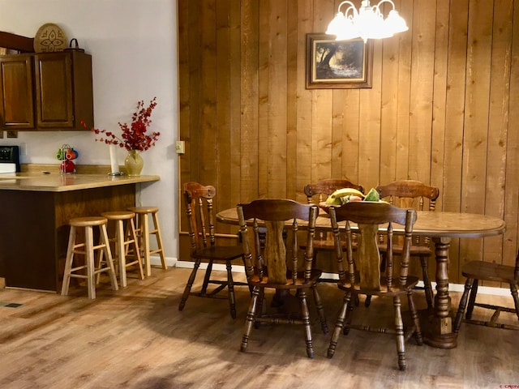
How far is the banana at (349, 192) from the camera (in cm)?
335.9
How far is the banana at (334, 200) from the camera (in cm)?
332.6
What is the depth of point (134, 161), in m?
5.01
